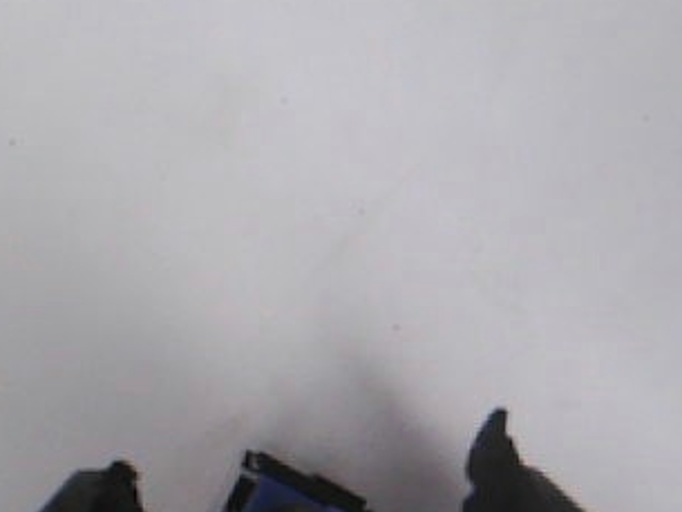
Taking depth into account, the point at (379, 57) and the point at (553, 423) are 2.5 inches apart.
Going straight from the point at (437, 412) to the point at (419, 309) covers 0.6 inches.
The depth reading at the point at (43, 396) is 6.6 inches.
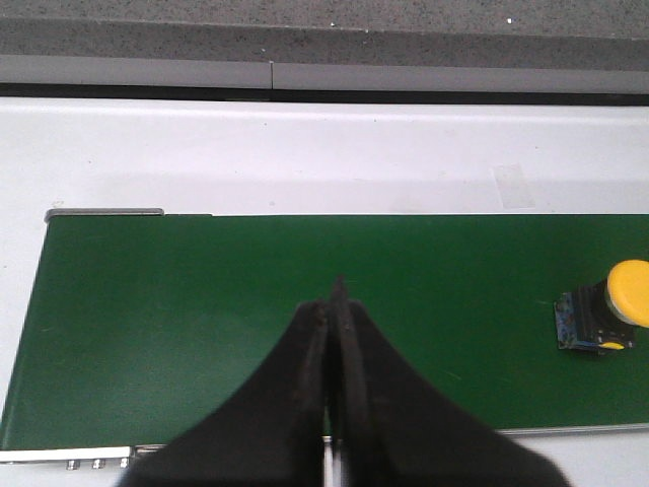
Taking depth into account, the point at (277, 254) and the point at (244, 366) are 3.1 inches apart.
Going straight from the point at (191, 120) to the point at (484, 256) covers 11.6 inches.
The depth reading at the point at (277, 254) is 13.5 inches.
